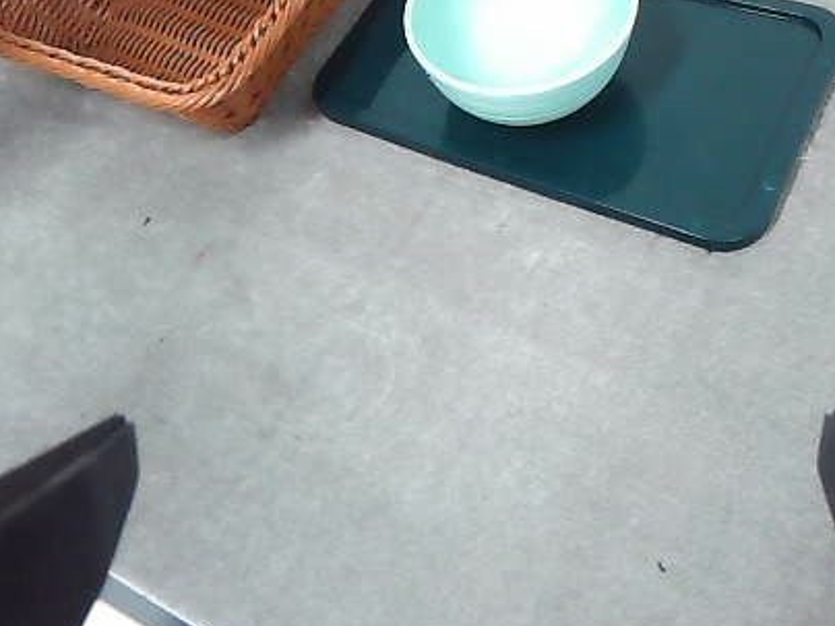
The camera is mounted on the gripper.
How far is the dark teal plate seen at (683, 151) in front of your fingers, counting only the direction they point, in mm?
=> 355
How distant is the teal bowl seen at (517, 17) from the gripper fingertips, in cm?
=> 42.3
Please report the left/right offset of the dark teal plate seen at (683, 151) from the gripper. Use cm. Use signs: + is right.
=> 10.5
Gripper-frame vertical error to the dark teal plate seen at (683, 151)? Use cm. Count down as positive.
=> 6.8
